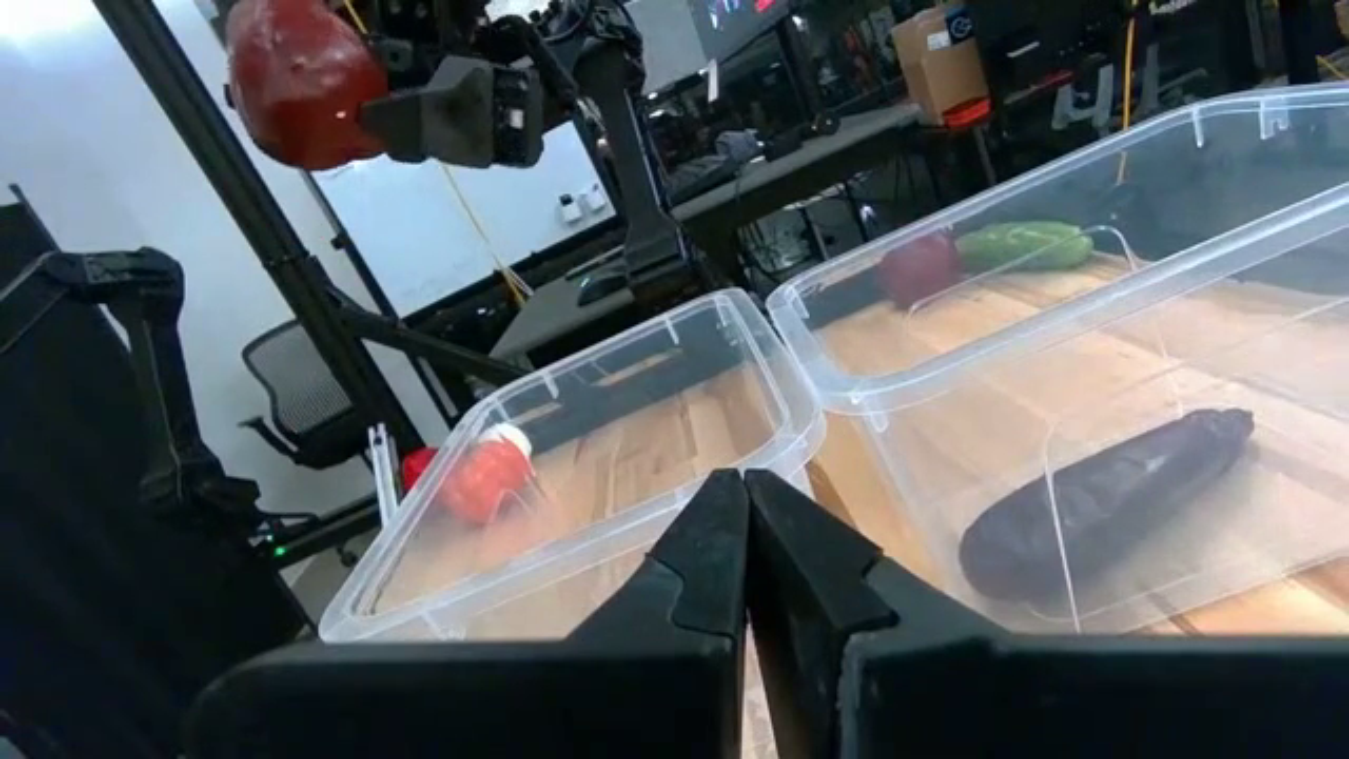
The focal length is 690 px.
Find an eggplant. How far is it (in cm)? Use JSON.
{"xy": [1107, 502], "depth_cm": 23.6}
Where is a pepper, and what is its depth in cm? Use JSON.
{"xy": [302, 83], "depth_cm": 32.5}
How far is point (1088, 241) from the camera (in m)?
0.37
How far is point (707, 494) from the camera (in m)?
0.09
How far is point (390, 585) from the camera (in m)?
0.27
